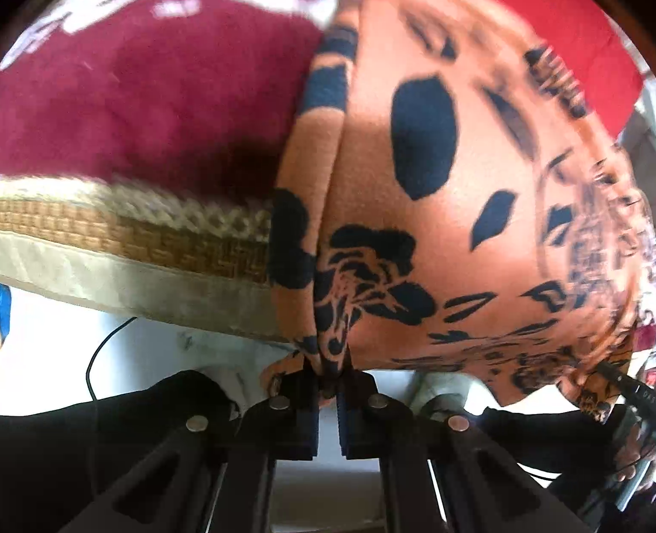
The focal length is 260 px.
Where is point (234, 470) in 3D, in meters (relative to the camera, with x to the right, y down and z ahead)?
(-0.022, 0.049, 0.046)

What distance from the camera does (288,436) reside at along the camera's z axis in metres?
0.062

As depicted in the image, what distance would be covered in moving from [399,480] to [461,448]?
0.021 meters

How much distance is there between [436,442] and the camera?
60 millimetres

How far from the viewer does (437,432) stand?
63 millimetres

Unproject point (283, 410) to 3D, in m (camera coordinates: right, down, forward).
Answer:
(-0.014, 0.044, 0.071)

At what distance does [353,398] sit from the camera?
8.1 cm

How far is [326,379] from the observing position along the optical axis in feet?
0.305

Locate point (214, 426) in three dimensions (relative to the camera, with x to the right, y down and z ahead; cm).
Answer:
(-3.4, 4.7, 6.2)

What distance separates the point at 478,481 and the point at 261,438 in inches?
2.29

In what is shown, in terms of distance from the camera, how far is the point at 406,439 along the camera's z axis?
0.058 m

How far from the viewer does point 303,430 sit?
65mm

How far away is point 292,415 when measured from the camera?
70 mm

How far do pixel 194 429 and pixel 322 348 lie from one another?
4.9cm

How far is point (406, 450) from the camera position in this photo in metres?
0.054

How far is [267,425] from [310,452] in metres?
0.015
